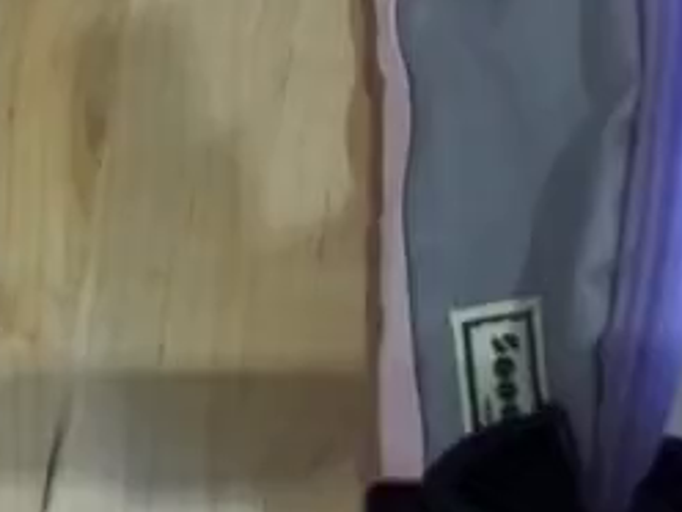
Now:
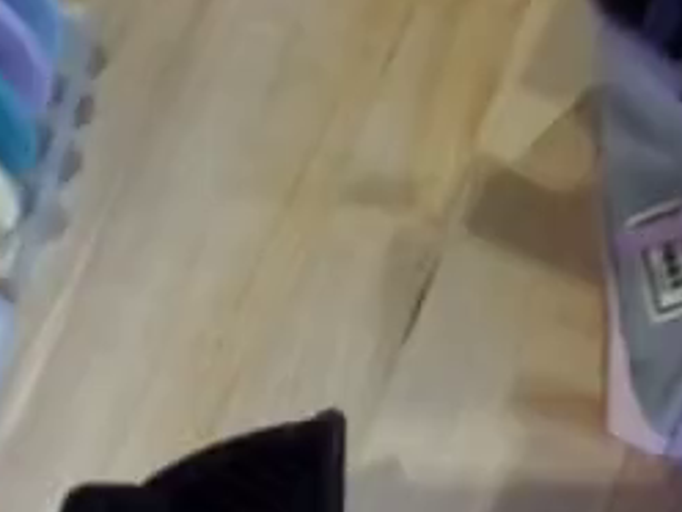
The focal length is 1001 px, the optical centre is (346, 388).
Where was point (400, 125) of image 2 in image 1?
out of view
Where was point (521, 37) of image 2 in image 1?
[128, 38]
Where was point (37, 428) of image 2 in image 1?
out of view
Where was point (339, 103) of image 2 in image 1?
out of view
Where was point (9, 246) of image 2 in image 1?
out of view
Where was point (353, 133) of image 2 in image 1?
out of view
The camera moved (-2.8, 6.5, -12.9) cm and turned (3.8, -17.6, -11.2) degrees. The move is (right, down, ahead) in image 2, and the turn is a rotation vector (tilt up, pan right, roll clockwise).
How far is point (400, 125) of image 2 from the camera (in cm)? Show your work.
Match in image 1: out of view, so can't triangulate
Depth ≈ 41.1 cm
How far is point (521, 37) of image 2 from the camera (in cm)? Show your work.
Match in image 1: (128, 38)
Lens distortion: small
Corrected for the turn = (128, 38) rotated by (-3.8, 17.6, 11.2) degrees = (502, 109)
Parallax in y = 109 - 37 = 72 px
Pixels from centre = 109 - 388 = -279 px
Depth = (focal length × move down - pixels from centre × move ahead) / parallax = (1001 × 6.5 - (-279) × (-12.9)) / 72 = (6506.5 - 3599.1) / 72 = 2907.4 / 72 = 40.4 cm
